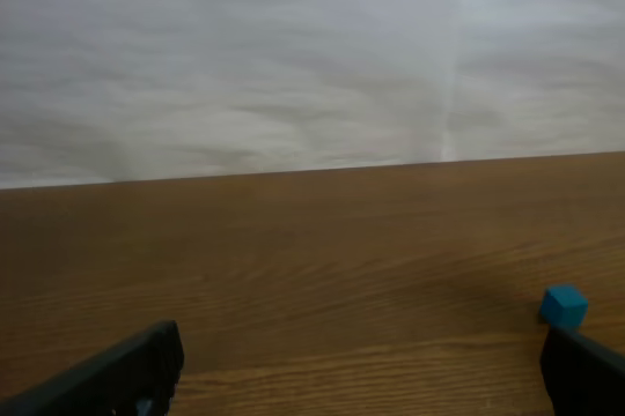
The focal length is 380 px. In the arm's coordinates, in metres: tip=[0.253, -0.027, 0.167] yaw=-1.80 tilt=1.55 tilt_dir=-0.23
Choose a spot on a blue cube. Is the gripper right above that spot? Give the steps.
Blue cube: at (563, 307)
Going straight down, the gripper lands: below the picture
Offset right in the picture ≈ 0.168 m
Offset up in the picture ≈ 0.186 m
Picture right, in the arm's axes = (cos(yaw), sin(yaw)) = (cos(-1.80), sin(-1.80)) = (-0.227, -0.974)
Picture up, in the arm's axes = (-sin(yaw), cos(yaw)) = (0.974, -0.227)
Move = offset right × picture right + offset up × picture up = 0.168 × (-0.227, -0.974) + 0.186 × (0.974, -0.227) = (0.143, -0.206) m
New position = tip + move = (0.253, -0.027) + (0.143, -0.206) = (0.396, -0.233) m
Distance to move = √(0.143² + (-0.206)²) = 0.251 m
Lined up (within 0.02 m)? 0.251 ≥ 0.02, so no
